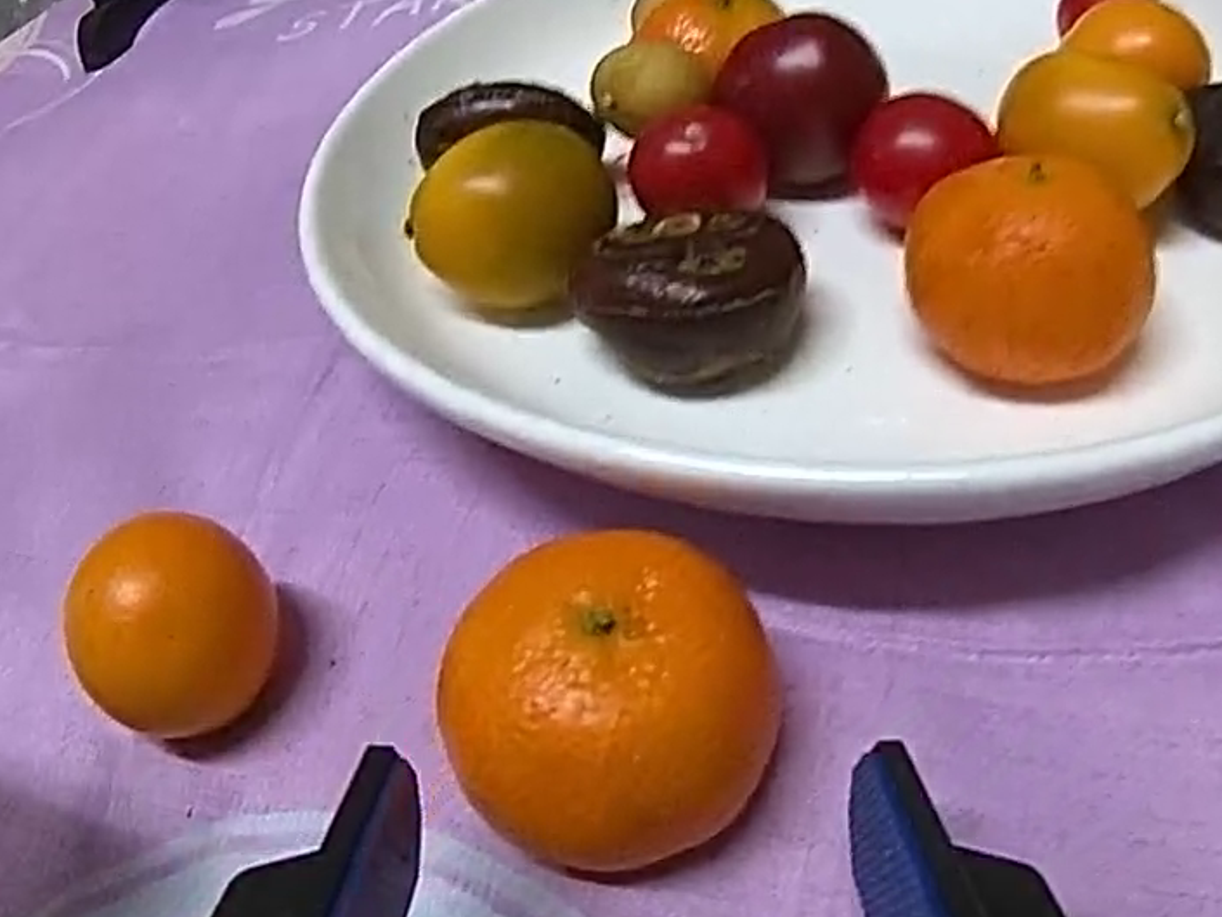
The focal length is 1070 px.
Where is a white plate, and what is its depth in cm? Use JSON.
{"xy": [864, 429], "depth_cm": 17.9}
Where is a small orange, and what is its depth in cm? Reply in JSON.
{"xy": [170, 616], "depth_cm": 14.9}
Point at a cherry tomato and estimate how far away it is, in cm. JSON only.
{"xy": [912, 139], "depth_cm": 19.8}
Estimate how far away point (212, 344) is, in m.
0.245
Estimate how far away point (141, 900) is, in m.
0.150
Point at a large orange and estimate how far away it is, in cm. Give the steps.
Pixel: (604, 687)
Edge pixels: (455, 768), (764, 631)
Size in pixels = √((764 - 455)² + (768 - 631)²) = 338 px
Actual size ≈ 4.3 cm
Depth = focal length · actual size / size in pixels = 1070 · 4.3 / 338 = 13.6 cm
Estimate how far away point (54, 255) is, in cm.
29.8
